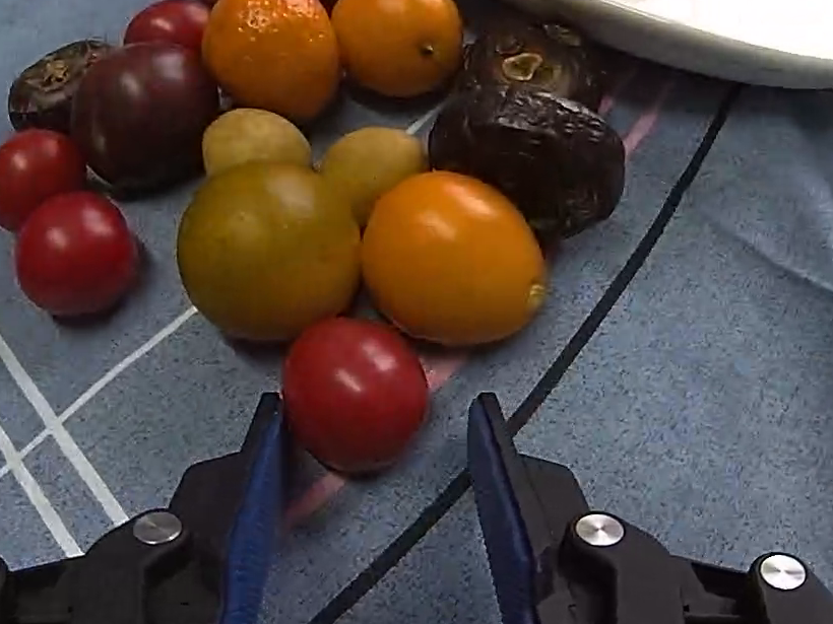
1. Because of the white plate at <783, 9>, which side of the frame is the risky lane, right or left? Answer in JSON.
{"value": "right"}
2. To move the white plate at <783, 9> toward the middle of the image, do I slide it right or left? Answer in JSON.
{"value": "left"}
